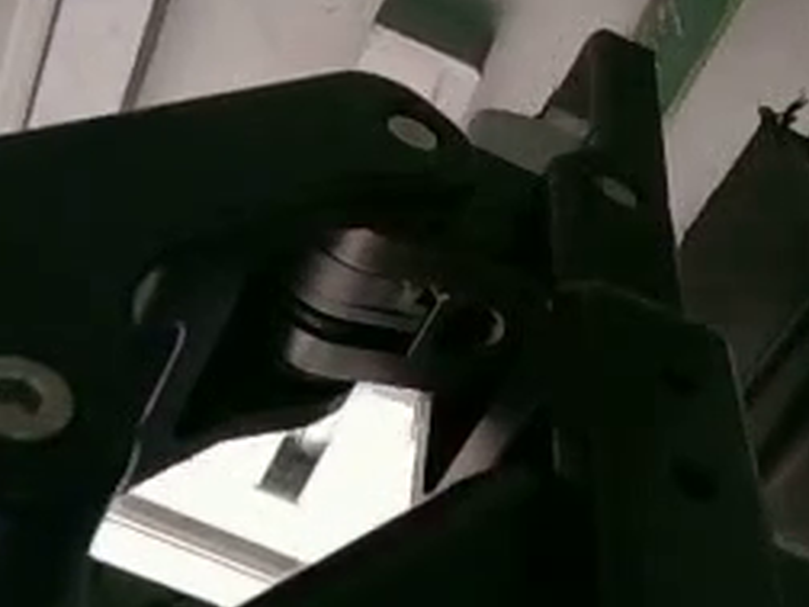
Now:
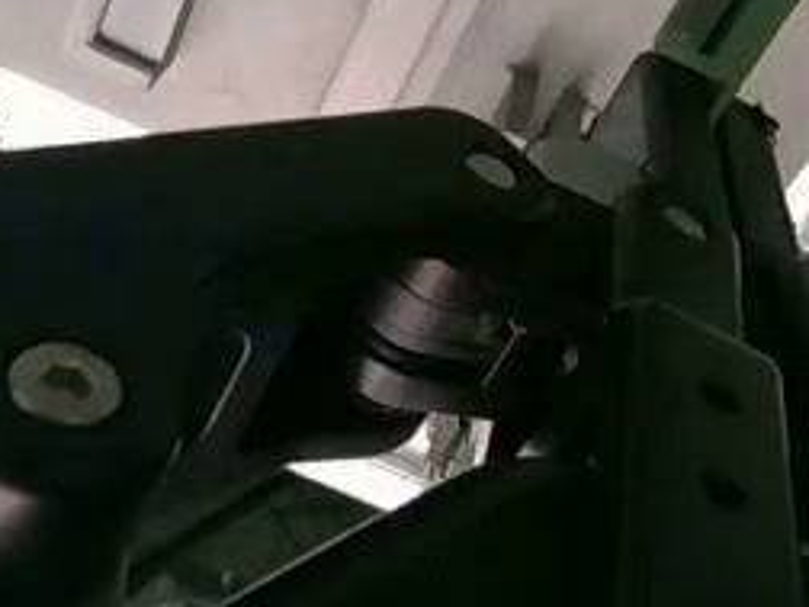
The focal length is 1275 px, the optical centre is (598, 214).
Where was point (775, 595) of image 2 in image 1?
on the gripper
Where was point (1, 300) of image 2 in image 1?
on the gripper
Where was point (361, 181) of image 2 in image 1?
on the gripper
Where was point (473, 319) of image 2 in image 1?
moved
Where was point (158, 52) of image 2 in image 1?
hidden
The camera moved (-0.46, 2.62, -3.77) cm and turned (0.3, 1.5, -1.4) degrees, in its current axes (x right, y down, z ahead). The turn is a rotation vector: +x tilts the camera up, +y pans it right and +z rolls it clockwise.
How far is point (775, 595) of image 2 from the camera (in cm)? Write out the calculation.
Match in image 1: it moves with the camera, so can't triangulate
Estimated depth ≈ 7.6 cm
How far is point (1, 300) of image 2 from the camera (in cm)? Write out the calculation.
Match in image 1: it moves with the camera, so can't triangulate
Estimated depth ≈ 7.5 cm
